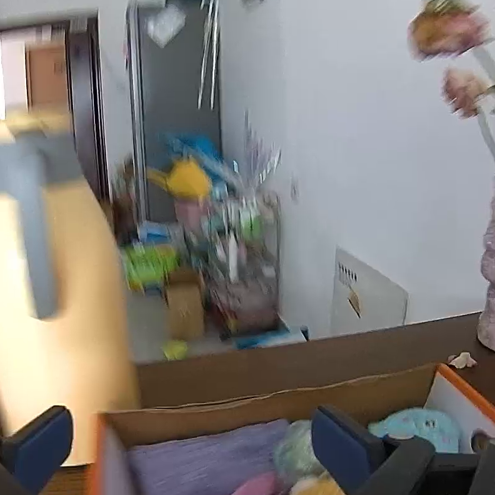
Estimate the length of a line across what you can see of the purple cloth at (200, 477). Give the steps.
Physical size: about 10.9 cm
Opposite edges: (139, 489), (272, 465)
Apparent size = sqrt((272 - 139)^2 + (489 - 465)^2) = 135 px
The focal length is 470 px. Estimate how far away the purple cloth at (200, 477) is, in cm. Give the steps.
Distance from the camera = focal length * physical size / apparent size = 470 * 10.9 / 135 = 37.9 cm
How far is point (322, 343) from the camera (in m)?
0.615
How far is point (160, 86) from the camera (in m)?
2.747
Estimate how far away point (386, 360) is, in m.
0.564
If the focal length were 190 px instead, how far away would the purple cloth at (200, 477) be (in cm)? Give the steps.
Distance from the camera = focal length * physical size / apparent size = 190 * 10.9 / 135 = 15.3 cm
